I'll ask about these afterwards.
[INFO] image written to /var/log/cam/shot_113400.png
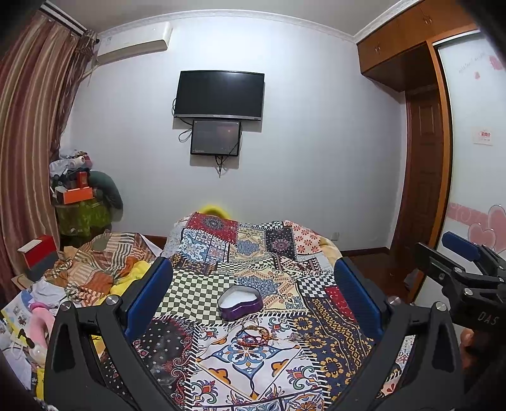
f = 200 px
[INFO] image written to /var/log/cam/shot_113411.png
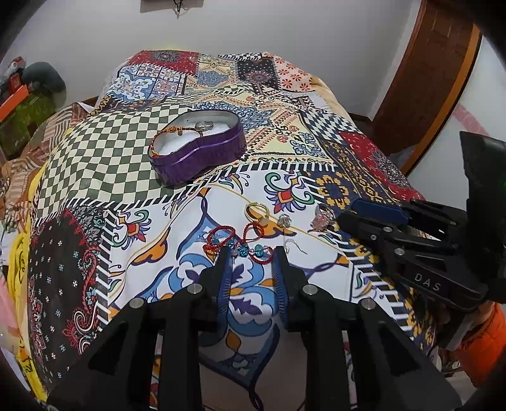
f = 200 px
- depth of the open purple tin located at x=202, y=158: 0.175 meters
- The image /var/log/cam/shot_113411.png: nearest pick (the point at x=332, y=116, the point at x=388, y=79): the point at x=332, y=116
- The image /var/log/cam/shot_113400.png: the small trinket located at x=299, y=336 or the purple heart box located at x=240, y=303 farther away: the purple heart box
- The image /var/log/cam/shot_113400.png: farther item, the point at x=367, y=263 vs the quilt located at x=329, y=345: the point at x=367, y=263
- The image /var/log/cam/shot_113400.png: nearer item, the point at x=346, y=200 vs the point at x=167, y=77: the point at x=167, y=77
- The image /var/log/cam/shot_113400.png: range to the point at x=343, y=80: 1.517 meters
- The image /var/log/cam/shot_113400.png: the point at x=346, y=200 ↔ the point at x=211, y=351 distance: 1.857 meters
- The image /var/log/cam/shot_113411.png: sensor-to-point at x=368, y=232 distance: 0.130 meters
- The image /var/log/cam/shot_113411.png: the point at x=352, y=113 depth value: 1.794 meters
